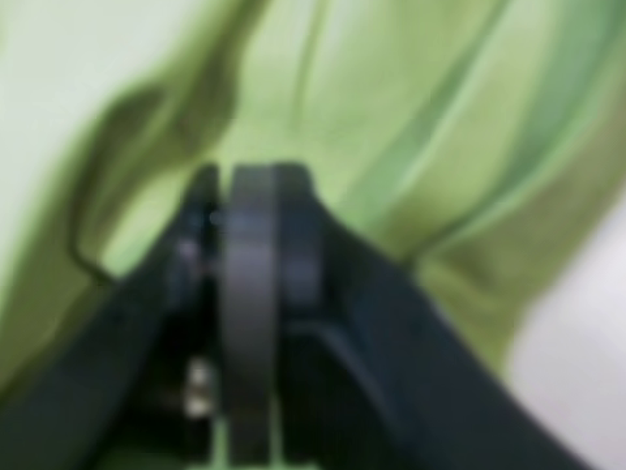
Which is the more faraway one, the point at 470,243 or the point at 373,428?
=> the point at 470,243
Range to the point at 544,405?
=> 5.7 in
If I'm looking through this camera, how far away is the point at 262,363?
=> 3.6 in
